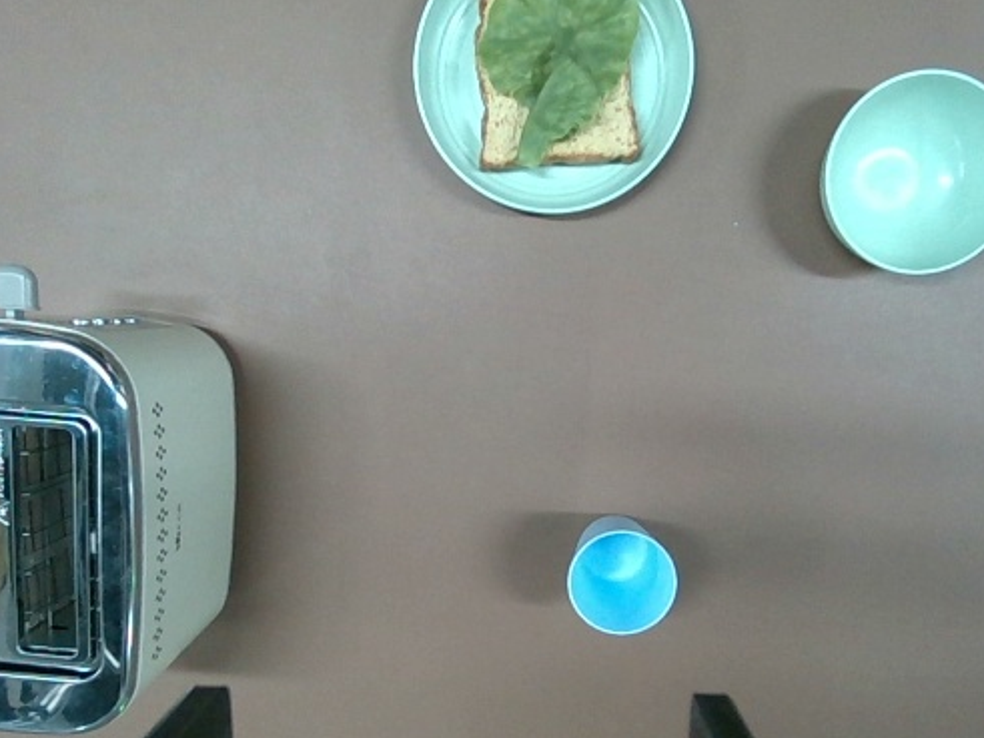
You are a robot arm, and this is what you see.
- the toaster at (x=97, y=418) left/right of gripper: left
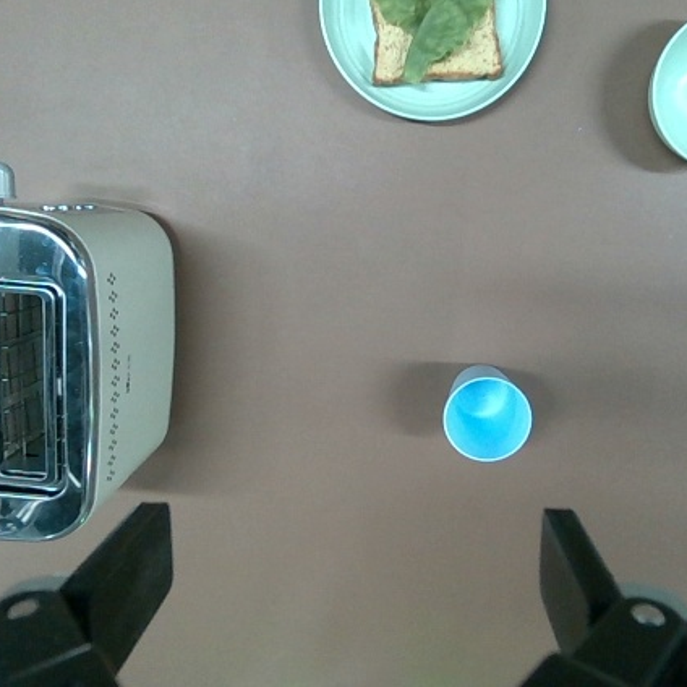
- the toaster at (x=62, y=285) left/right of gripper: left
